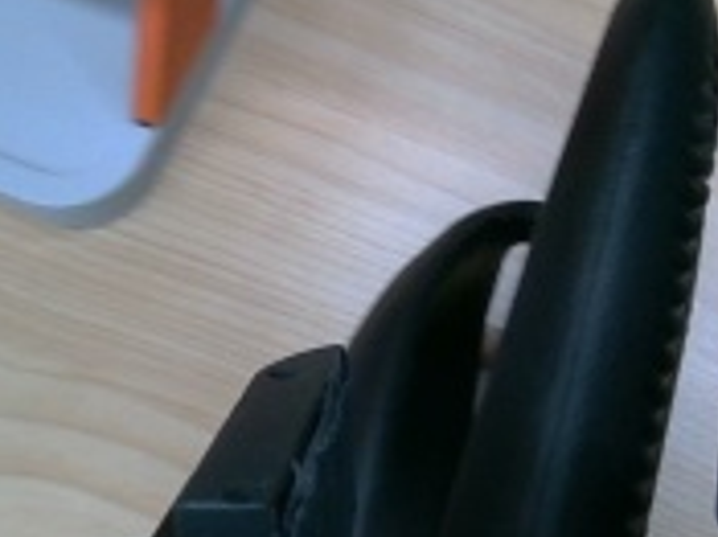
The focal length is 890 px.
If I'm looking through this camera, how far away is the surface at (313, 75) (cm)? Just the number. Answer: 26.3
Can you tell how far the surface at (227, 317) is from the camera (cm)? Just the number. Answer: 23.7
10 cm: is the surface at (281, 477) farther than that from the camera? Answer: No
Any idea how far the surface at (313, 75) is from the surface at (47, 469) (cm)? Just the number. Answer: 12.8
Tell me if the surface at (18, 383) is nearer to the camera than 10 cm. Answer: No
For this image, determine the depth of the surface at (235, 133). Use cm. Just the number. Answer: 25.7
